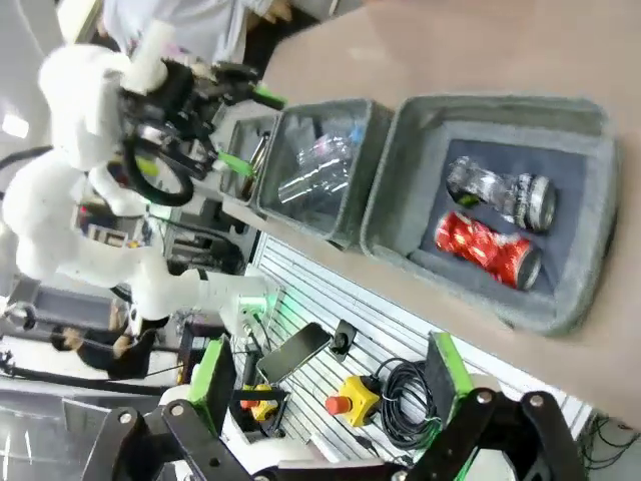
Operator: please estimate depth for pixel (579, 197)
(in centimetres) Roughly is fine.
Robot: Somewhere near 32 centimetres.
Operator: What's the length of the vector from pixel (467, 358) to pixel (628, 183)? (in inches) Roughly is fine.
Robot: They're about 15 inches apart.
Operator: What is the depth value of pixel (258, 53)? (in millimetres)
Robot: 1140 millimetres from the camera.
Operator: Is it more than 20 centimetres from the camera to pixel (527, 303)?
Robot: Yes
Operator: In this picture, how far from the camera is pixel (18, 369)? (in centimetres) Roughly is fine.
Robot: I'd estimate 43 centimetres.
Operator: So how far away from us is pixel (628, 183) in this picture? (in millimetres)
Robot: Around 280 millimetres.
